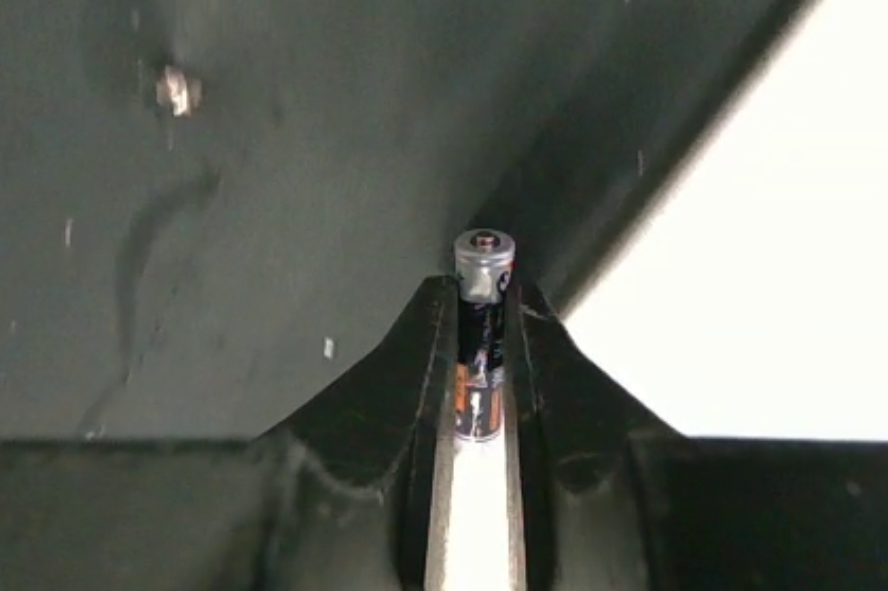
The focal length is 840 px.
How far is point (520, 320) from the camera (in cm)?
12.1
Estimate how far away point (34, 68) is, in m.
0.147
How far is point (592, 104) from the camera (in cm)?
13.8
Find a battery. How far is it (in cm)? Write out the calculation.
Pixel: (484, 253)
Endpoints: (484, 229), (484, 439)
Size in the image = 439 − 229 = 210 px
Real size ≈ 3.8 cm
Depth = focal length × real size / size in the image = 840 × 3.8 / 210 = 15.2 cm
